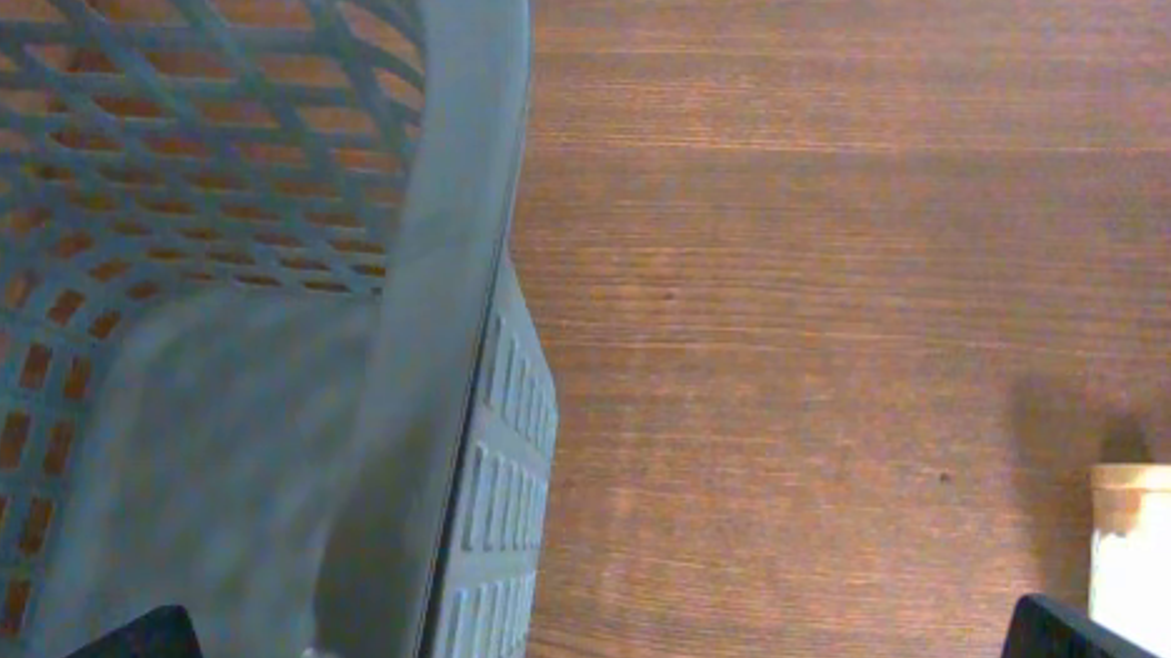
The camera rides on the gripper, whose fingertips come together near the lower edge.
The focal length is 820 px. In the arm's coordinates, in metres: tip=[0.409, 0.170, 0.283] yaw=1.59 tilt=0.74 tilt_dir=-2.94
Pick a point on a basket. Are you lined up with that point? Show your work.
Basket: at (444, 208)
Going straight down, the gripper lands at: (706, 600)
Offset right in the picture: about -0.027 m
Offset up in the picture: about 0.062 m
Picture right, in the arm's axes = (cos(yaw), sin(yaw)) = (cos(1.59), sin(1.59)) = (-0.019, 1.000)
Picture up, in the arm's axes = (-sin(yaw), cos(yaw)) = (-1.000, -0.019)
Move = offset right * picture right + offset up * picture up = -0.027 * (-0.019, 1.000) + 0.062 * (-1.000, -0.019) = (-0.061, -0.028) m
New position = tip + move = (0.409, 0.170) + (-0.061, -0.028) = (0.348, 0.142) m
Distance to move = sqrt((-0.061)^2 + (-0.028)^2) = 0.067 m
Lined up (within 0.02 m)? 0.067 >= 0.02, so no
